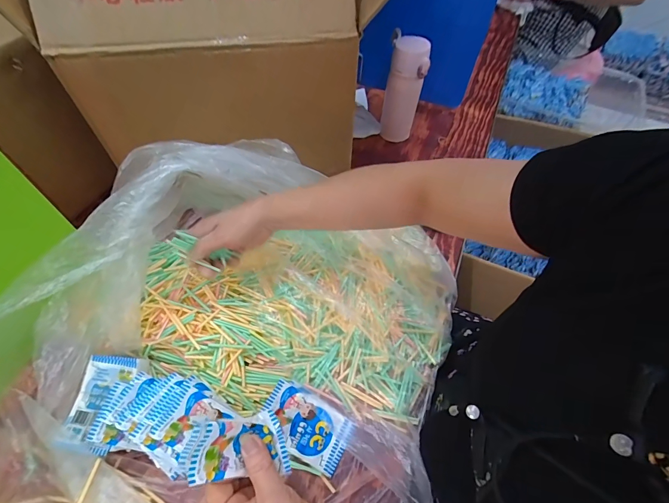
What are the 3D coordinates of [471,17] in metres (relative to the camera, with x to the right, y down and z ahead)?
(0.277, -0.474, 0.704)

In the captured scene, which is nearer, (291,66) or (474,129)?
(291,66)

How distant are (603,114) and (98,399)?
4.889 ft

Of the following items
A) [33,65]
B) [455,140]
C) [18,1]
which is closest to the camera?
[18,1]

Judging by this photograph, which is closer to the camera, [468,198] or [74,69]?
[468,198]

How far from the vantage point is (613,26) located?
1.10m

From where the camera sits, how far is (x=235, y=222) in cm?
42.8

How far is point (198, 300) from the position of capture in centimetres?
48.7

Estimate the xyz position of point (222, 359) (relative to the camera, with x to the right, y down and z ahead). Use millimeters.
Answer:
(-145, 140, 449)

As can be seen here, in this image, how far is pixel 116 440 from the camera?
403 millimetres

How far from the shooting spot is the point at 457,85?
1035 mm

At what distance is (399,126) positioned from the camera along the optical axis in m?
0.73

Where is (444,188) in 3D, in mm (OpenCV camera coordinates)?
(114, -65, 356)

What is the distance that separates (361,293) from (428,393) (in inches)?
6.32

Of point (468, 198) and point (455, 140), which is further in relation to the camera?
point (455, 140)

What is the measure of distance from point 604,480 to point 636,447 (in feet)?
0.09

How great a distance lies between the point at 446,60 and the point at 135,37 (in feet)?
2.45

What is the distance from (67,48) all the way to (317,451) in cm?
57.2

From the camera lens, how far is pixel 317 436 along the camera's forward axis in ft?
1.43

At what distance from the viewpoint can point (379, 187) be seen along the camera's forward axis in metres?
0.38

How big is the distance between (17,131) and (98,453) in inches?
17.11

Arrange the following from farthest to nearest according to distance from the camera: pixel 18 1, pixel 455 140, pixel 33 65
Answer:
pixel 455 140, pixel 33 65, pixel 18 1

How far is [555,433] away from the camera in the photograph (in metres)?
0.22
